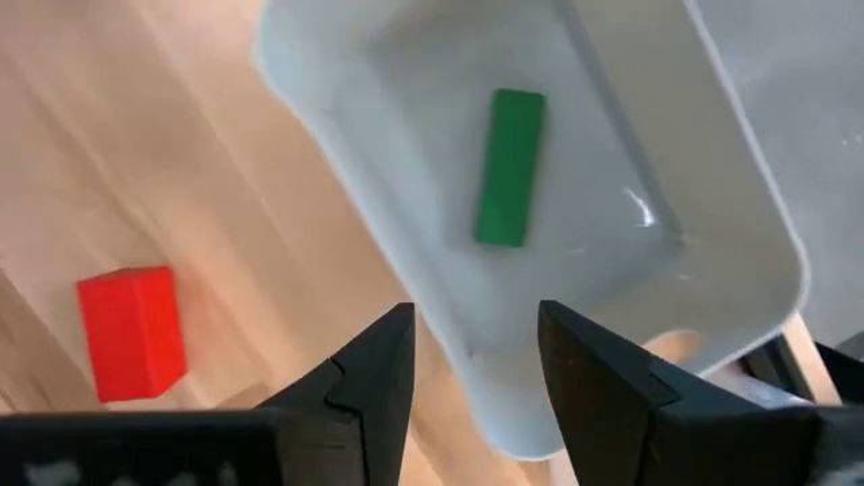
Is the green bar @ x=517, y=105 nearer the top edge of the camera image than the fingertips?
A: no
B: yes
B
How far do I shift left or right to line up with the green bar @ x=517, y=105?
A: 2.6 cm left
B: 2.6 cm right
B
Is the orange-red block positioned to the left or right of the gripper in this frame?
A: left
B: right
A
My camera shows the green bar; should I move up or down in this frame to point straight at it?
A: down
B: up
B
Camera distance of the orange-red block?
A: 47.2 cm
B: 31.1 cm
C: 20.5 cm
C
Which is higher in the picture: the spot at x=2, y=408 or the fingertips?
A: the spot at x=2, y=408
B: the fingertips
B
